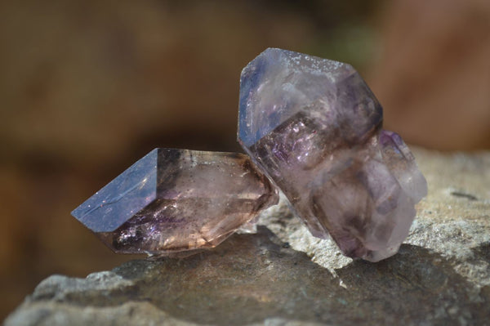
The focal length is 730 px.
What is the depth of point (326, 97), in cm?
12.3
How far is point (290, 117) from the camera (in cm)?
12.4
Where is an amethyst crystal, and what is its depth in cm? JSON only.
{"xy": [330, 151], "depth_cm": 12.3}
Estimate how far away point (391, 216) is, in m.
0.124
